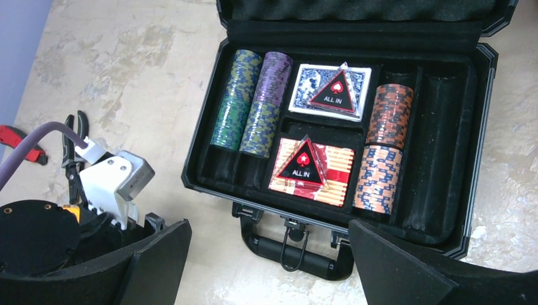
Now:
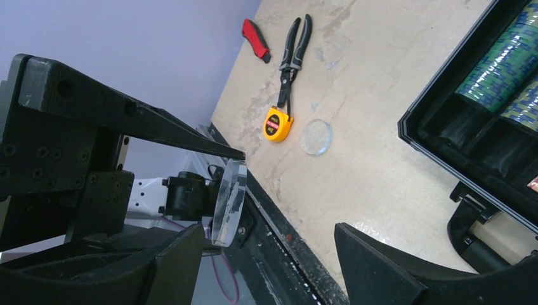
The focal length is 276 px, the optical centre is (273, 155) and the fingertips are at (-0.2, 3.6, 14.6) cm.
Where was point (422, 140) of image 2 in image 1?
[202, 183]
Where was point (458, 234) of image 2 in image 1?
[249, 240]
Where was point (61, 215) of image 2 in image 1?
out of view
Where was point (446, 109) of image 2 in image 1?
[210, 157]
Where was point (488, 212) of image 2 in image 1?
[255, 214]
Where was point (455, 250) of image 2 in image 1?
[255, 253]
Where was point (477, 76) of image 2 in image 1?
[217, 130]
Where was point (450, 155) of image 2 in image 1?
[222, 187]
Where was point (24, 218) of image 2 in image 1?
out of view
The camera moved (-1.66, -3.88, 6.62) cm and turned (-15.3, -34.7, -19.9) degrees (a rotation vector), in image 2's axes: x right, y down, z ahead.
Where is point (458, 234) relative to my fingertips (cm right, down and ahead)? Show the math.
Match in image 1: (249, 240)
Lens distortion: small
Corrected for the turn = (249, 240) rotated by (15.3, 34.7, 19.9) degrees = (406, 185)
Parallax in x = 406 - 458 = -52 px
Pixels from centre = 406 - 273 = 133 px
Depth = (focal length · move right - pixels from centre · move ahead) / parallax = (276 · (-1.66) - 133 · 6.62) / (-52) = (-458.16 - 880.46) / (-52) = -1338.62 / (-52) = 25.7 cm
Right of the camera ≈ 17.4 cm
Down from the camera ≈ 7.5 cm
Offset = (right, down, depth) - fingertips = (17.4, 7.5, 25.7) - (-0.2, 3.6, 14.6) = (17.6, 3.9, 11.1) cm
Between the fingers? no
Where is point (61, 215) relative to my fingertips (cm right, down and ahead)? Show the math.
Match in image 1: out of view, so can't triangulate
Estimated depth ≈ 16.1 cm
Right of the camera ≈ -12.6 cm
Down from the camera ≈ 3.5 cm
Offset = (right, down, depth) - fingertips = (-12.6, 3.5, 16.1) - (-0.2, 3.6, 14.6) = (-12.4, -0.1, 1.5) cm
Between the fingers? no
